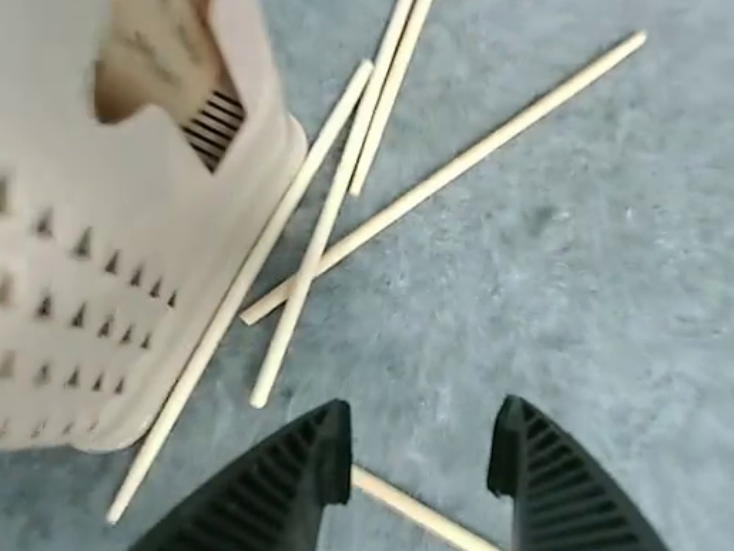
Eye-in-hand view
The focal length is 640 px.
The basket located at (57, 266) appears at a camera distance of 13.8 cm.
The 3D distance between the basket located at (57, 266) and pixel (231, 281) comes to 10.0 cm.
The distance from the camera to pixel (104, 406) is 19.2 cm.
